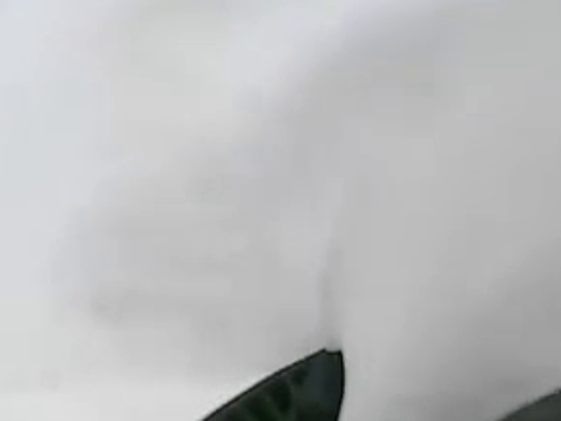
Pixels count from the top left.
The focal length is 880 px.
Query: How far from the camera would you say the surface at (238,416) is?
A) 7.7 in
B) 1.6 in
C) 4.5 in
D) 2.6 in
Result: C) 4.5 in
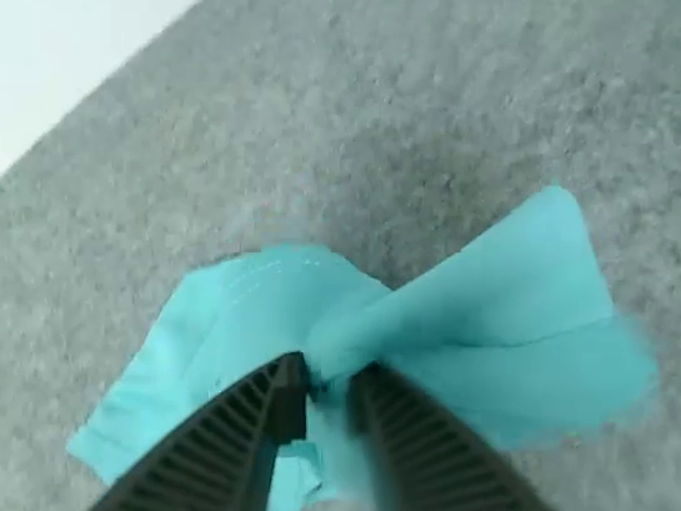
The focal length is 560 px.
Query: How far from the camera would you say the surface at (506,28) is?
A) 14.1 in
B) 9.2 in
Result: A) 14.1 in
